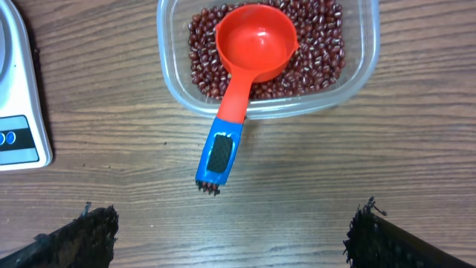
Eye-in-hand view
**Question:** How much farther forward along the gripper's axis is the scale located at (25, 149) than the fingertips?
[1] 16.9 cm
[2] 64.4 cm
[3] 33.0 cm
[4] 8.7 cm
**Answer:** 1

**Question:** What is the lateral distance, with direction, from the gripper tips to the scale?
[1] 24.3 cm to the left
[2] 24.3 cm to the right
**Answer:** 1

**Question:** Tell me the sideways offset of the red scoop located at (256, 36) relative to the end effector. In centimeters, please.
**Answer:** 1.8 cm to the right

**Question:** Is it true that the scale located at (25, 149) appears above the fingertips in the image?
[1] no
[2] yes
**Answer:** 2

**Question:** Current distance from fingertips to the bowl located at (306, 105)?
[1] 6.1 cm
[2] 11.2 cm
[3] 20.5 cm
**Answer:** 2

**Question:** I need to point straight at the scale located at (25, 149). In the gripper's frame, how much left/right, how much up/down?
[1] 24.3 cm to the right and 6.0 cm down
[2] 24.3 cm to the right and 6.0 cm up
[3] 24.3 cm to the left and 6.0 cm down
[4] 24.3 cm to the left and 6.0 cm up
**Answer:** 3

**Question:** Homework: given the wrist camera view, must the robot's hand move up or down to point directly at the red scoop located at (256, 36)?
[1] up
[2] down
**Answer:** 1

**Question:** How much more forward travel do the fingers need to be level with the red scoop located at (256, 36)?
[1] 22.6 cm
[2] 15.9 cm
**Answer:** 2

